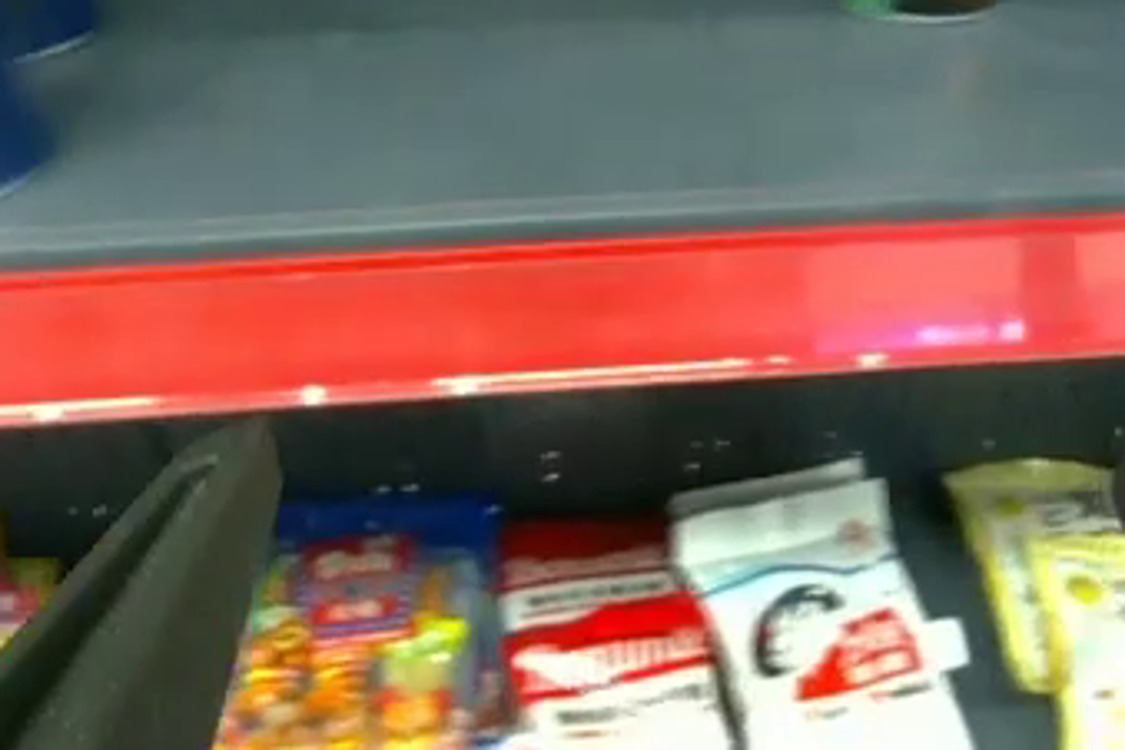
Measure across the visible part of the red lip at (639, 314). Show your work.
True size ≈ 3.9 cm
Edge pixels: (635, 239), (644, 382)
Size in pixels = √((644 − 635)² + (382 − 239)²) = 143 px
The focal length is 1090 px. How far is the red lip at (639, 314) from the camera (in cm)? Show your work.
Distance from the camera = focal length × true size / size in pixels = 1090 × 3.9 / 143 = 29.7 cm
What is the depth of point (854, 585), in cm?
68.1
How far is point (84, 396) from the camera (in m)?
0.295
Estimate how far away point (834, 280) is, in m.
0.303
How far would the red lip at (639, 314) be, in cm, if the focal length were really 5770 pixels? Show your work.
Distance from the camera = focal length × true size / size in pixels = 5770 × 3.9 / 143 = 157.4 cm
